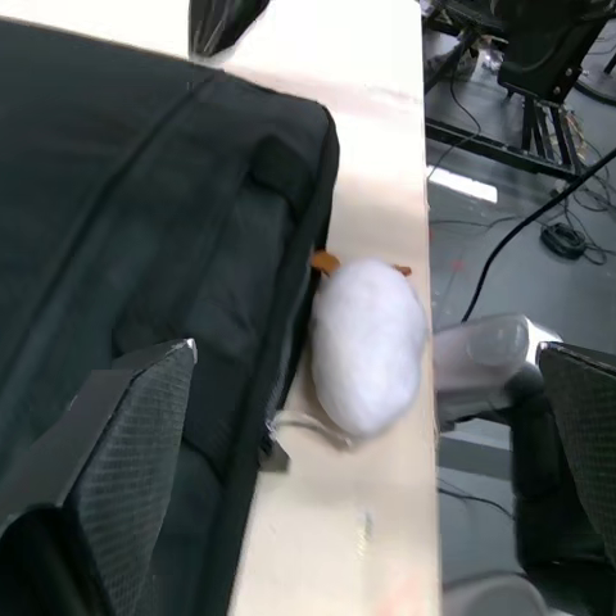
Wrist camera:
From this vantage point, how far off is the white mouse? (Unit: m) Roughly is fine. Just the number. 0.24
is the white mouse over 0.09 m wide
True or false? false
